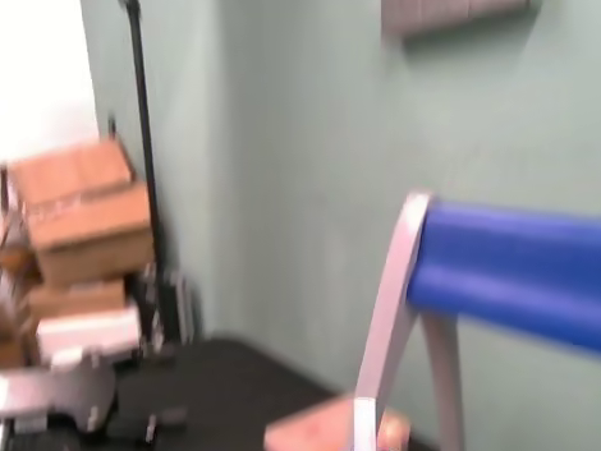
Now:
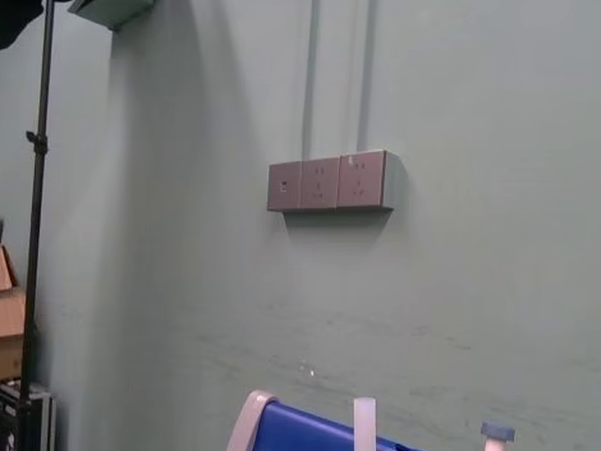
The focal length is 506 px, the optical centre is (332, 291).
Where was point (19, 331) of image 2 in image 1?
[147, 216]
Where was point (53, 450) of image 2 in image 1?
[192, 327]
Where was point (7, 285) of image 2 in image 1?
[127, 177]
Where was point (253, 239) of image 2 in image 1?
[368, 79]
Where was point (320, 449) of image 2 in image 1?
[507, 247]
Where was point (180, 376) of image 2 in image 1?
[302, 243]
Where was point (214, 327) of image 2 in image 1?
[332, 187]
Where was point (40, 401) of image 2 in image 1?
[174, 283]
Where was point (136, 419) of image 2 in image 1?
[263, 292]
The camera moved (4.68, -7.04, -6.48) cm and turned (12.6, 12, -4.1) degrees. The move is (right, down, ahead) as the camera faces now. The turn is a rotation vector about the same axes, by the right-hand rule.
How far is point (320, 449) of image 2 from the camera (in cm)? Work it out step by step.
Match in image 1: (507, 247)
Lens distortion: small
Without the rotation = (507, 247) rotated by (-12.6, -12, 4.1) degrees = (394, 367)
Shift in y = 367 - 449 = -82 px
Pixels from centre = 367 - 291 = 76 px
Depth = (focal length * move down - pixels from centre * move ahead) / shift = (506 * (-7.04) - 76 * (-6.48)) / (-82) = (-3562.24 - (-492.48)) / (-82) = -3069.76 / (-82) = 37.4 cm
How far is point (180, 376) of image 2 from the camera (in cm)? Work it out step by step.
Match in image 1: (302, 243)
Lens distortion: small
Without the rotation = (302, 243) rotated by (-12.6, -12, 4.1) degrees = (192, 349)
Shift in y = 349 - 376 = -27 px
Pixels from centre = 349 - 291 = 58 px
Depth = (focal length * move down - pixels from centre * move ahead) / shift = (506 * (-7.04) - 58 * (-6.48)) / (-27) = (-3562.24 - (-375.84)) / (-27) = -3186.4 / (-27) = 118.0 cm
